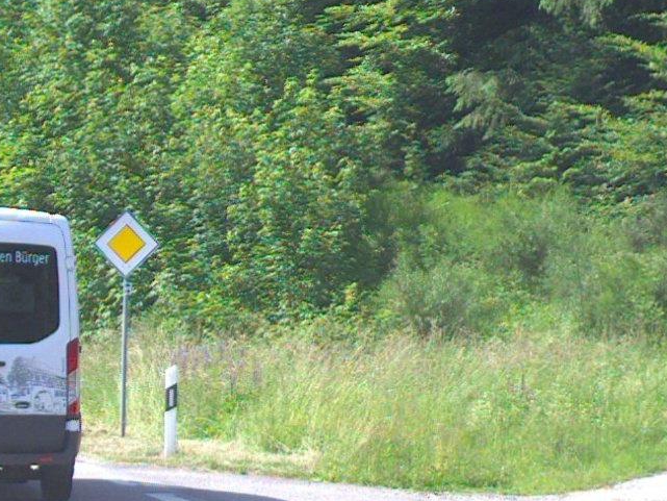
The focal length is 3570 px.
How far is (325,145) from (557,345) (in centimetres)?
1985

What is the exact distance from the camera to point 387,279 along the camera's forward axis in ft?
181

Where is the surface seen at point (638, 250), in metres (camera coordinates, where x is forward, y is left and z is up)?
(54.09, -4.63, 0.00)

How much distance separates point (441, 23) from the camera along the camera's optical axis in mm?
69083

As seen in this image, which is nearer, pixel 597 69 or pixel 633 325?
pixel 633 325

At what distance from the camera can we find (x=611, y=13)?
66.4 metres

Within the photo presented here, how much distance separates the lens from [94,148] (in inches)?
2397

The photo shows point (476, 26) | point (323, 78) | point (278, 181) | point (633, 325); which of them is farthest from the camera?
point (476, 26)

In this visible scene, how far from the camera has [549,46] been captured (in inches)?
2656

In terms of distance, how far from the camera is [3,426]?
28.5m

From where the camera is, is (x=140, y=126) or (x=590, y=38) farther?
(x=590, y=38)

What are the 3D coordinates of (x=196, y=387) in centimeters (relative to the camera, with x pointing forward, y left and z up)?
(4653, 179, -178)

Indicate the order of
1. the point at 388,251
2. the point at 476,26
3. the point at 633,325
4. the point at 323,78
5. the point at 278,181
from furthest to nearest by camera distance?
the point at 476,26, the point at 323,78, the point at 388,251, the point at 278,181, the point at 633,325

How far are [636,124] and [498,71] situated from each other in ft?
16.4

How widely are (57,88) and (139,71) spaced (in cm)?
168

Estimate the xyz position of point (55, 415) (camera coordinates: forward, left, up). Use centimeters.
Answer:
(2844, 222, -130)

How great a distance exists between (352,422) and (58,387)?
11566 millimetres

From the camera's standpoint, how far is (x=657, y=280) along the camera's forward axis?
5164 centimetres

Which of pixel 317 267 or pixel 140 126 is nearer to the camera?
pixel 317 267

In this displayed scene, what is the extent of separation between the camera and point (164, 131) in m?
61.1

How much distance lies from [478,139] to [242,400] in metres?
23.2

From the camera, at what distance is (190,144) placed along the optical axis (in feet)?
209

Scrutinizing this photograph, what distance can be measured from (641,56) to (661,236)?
13143 mm
